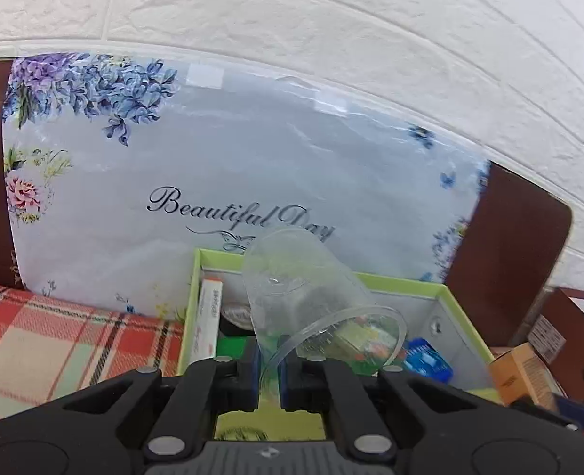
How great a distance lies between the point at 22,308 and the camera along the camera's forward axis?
0.929 ft

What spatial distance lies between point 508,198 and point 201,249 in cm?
34.2

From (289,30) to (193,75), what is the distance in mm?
92

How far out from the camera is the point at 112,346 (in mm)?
288

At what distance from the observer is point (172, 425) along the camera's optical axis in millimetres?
62

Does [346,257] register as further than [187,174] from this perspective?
Yes

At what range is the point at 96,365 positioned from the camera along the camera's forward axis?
26.1cm

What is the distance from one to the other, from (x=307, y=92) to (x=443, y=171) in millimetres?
153

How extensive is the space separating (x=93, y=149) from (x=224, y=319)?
0.188 metres

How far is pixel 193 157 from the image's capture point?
28.1cm

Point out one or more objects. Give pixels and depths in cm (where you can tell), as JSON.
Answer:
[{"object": "clear plastic cup", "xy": [307, 298]}, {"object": "red plaid cloth", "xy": [15, 340], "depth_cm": 24.5}, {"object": "green box", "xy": [457, 316], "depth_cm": 34.0}, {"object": "floral tray", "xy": [227, 175], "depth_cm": 29.3}]

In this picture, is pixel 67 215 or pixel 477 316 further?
pixel 477 316

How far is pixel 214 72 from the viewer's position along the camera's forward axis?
0.258 m

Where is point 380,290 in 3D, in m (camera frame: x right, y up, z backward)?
(0.095, -0.056, -0.363)

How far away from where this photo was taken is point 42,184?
263 millimetres

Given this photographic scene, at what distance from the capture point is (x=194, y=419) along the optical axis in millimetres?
65

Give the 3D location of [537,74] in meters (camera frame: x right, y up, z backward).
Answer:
(0.292, 0.195, -0.304)

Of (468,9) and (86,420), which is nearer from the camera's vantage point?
(86,420)
